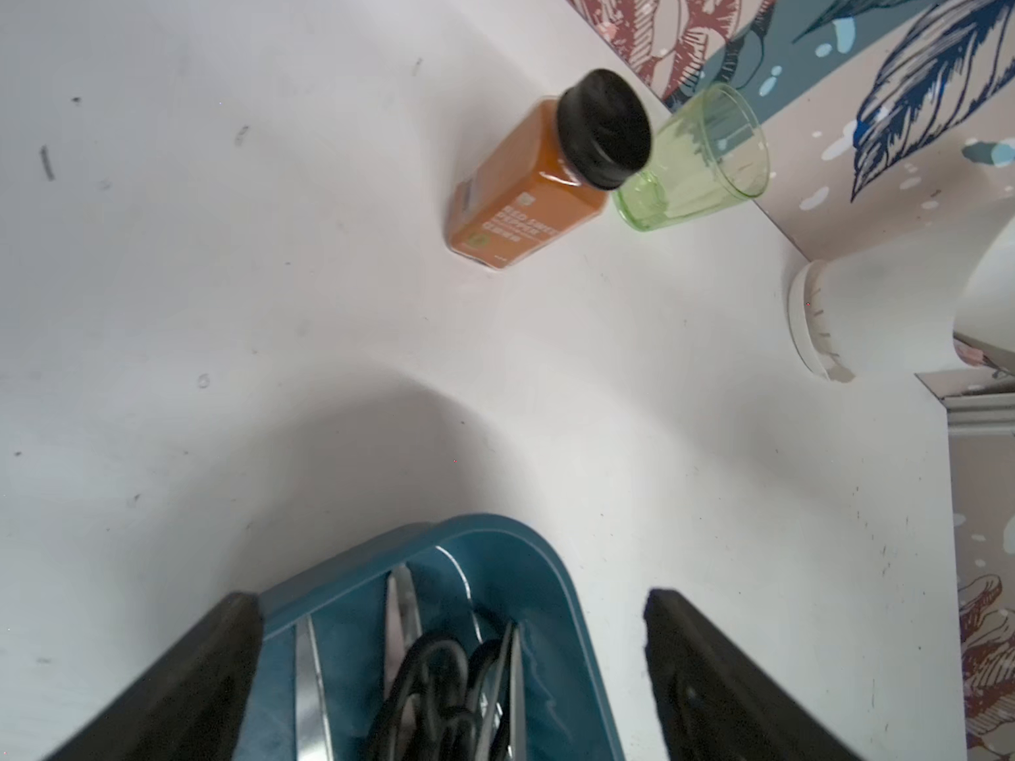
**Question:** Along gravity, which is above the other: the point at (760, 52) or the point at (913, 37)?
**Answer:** The point at (913, 37) is higher.

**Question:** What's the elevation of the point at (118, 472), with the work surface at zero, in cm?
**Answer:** It's 0.0 centimeters up.

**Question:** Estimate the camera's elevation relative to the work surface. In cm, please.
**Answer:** It's 21.5 centimeters up.

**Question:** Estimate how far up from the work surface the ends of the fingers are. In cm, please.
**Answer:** The drop is 12.4 centimeters.

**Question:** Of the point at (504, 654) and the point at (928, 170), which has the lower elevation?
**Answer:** It's the point at (504, 654).

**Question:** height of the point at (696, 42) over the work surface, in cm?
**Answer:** Its height is 2.5 centimeters.

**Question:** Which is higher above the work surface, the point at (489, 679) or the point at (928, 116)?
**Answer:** The point at (928, 116) is higher.

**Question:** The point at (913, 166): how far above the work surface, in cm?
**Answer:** Its height is 8.9 centimeters.

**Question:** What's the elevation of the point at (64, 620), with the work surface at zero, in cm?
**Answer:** Its height is 0.0 centimeters.

